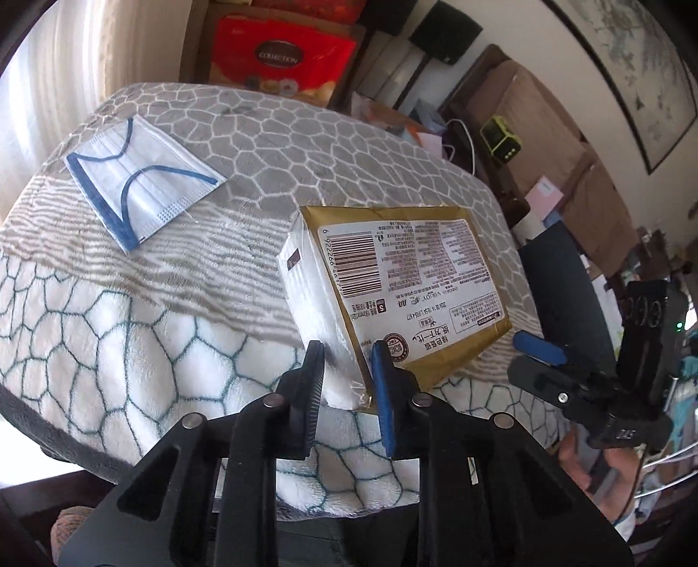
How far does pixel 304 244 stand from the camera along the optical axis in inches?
5.13

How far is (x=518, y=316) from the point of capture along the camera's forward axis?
0.256 meters

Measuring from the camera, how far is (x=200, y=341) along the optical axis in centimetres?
12.8

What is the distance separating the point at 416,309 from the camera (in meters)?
0.141

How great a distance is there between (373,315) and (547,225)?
3.560 feet

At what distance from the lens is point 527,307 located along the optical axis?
0.899 feet

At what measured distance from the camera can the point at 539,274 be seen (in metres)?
0.354

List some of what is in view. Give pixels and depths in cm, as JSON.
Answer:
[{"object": "tissue pack", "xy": [392, 288], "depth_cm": 13.8}, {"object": "fleece blanket", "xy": [152, 340], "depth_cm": 11.6}, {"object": "blue-trimmed face mask", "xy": [139, 183], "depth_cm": 15.7}, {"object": "red gift box", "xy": [279, 56], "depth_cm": 45.2}]

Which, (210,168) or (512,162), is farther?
(512,162)

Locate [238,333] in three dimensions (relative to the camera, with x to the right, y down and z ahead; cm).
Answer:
(-6.0, 2.9, 14.0)

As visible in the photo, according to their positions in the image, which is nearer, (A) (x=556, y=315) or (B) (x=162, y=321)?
(B) (x=162, y=321)

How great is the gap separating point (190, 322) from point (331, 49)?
0.650m

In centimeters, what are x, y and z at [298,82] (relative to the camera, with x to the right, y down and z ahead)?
(-12.1, -49.2, 52.8)

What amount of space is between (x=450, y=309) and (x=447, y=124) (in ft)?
3.178

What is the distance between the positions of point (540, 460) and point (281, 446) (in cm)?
7.4

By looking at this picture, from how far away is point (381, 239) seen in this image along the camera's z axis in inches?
5.61

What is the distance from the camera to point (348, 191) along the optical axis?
23.7 cm

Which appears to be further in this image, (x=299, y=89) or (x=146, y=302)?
(x=299, y=89)
